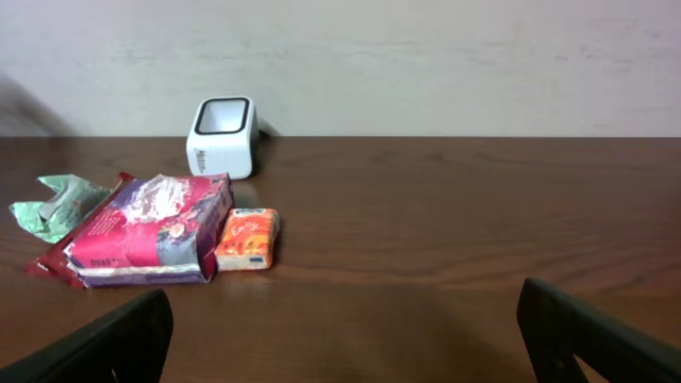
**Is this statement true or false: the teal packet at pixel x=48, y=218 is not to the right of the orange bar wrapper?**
True.

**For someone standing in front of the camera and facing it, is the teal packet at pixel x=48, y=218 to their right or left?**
Right.

